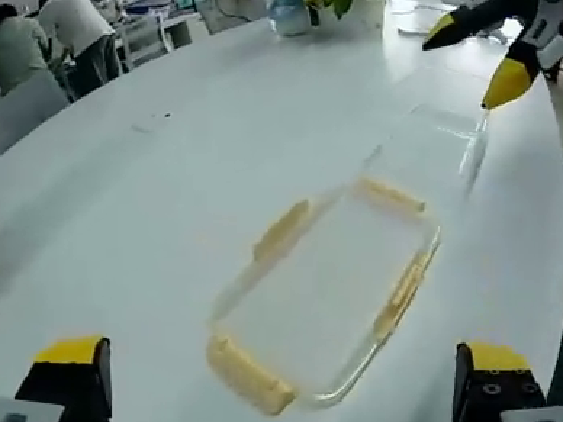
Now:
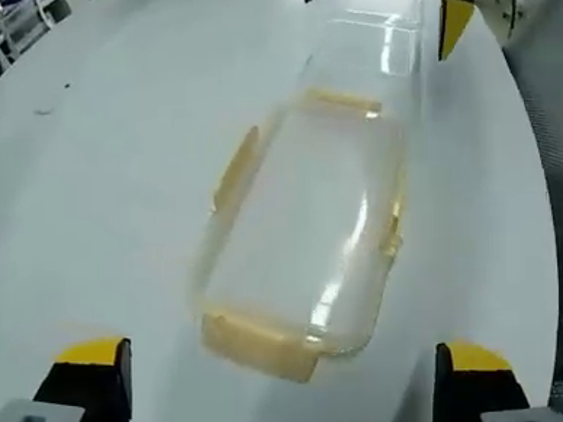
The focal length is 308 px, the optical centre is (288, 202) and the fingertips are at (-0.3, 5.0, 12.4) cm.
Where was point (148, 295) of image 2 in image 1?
[177, 310]
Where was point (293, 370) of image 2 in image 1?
[268, 402]
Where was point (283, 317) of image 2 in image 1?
[275, 358]
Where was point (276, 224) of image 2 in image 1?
[299, 284]
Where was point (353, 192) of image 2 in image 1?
[372, 275]
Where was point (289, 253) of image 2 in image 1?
[300, 310]
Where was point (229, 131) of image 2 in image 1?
[292, 193]
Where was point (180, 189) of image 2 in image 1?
[232, 234]
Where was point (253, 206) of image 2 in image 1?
[285, 265]
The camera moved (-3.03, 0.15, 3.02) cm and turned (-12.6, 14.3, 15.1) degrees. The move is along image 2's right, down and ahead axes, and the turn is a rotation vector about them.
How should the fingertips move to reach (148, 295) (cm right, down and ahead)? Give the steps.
In image 1: (177, 310)
Lens distortion: too large to triangulate
Depth by eye ≈ 17.4 cm
Right of the camera ≈ -8.9 cm
Down from the camera ≈ 5.8 cm
Offset = (right, down, depth) − fingertips = (-8.9, 5.8, 17.4) − (-0.3, 5.0, 12.4) = (-8.6, 0.8, 5.0) cm
Would the fingertips close on that exact spot? no
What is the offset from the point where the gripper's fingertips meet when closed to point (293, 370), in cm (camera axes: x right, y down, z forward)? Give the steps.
In image 1: (268, 402)
Lens distortion: too large to triangulate
Depth by eye ≈ 14.3 cm
Right of the camera ≈ 0.3 cm
Down from the camera ≈ 8.7 cm
Offset = (right, down, depth) − fingertips = (0.3, 8.7, 14.3) − (-0.3, 5.0, 12.4) = (0.6, 3.7, 1.9) cm
Would the fingertips close on that exact spot? no
